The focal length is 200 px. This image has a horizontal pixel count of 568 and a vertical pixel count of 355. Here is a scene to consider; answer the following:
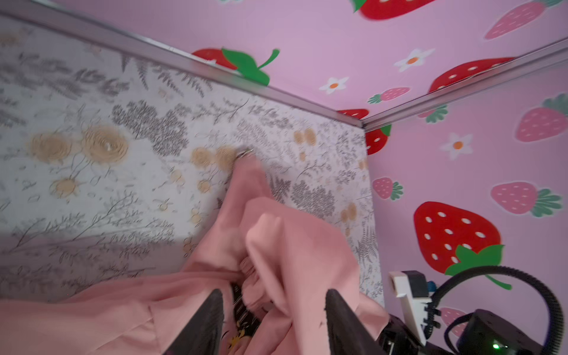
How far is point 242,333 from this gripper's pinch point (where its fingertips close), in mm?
198

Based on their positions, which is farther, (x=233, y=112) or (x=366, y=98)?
(x=366, y=98)

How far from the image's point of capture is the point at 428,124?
0.543m

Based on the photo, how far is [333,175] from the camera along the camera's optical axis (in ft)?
1.601

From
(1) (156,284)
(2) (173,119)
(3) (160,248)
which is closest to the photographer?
(1) (156,284)

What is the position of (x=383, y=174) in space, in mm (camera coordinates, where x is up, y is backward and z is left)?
(35, -636, -345)

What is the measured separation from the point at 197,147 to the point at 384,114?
1.854 feet

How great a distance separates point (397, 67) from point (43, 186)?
1.828 ft

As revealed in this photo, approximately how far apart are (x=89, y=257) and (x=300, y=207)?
1.028 feet

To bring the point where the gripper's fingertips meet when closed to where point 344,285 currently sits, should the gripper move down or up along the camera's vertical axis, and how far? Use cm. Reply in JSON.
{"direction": "down", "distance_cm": 4.9}

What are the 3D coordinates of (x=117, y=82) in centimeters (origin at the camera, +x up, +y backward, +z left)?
(11.5, -23.4, 18.7)

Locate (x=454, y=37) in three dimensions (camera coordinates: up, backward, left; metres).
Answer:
(0.234, -0.335, -0.300)

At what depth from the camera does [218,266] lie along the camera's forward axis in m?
0.264

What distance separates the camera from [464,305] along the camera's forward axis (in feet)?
1.609

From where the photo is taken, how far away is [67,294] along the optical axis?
7.58 inches

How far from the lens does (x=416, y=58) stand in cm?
37.7

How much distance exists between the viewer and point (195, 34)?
10.81 inches

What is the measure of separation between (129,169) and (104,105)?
7.2cm

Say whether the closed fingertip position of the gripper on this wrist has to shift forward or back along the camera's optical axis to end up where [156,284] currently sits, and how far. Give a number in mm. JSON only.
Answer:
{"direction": "forward", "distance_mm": 122}

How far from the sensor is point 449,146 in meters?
0.508

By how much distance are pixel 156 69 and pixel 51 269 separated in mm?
236

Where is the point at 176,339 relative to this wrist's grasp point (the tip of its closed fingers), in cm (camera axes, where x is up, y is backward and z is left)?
(0.8, 3.4, 2.9)

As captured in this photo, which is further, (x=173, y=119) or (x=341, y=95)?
(x=341, y=95)

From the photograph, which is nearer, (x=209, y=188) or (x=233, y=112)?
(x=209, y=188)

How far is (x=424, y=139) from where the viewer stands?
1.802ft

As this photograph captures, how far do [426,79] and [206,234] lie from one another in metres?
0.552

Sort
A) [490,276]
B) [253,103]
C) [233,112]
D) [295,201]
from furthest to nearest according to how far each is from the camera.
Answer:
[490,276]
[295,201]
[253,103]
[233,112]
